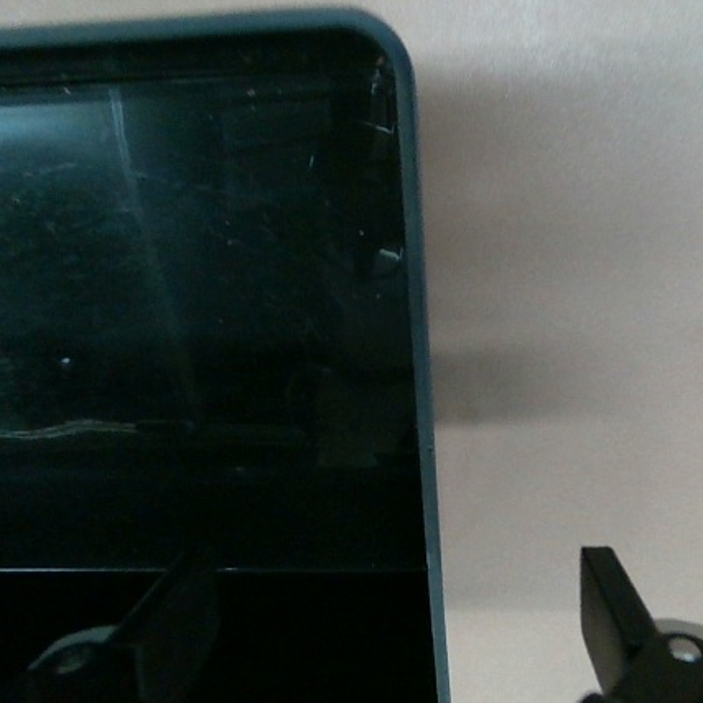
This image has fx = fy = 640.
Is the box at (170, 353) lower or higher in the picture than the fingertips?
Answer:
Higher.
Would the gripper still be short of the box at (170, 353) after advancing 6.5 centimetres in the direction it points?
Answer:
Yep.
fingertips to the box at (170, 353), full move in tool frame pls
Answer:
Left: 100 millimetres, up: 37 millimetres, forward: 104 millimetres.
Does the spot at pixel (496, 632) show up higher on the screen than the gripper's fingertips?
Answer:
Nope.
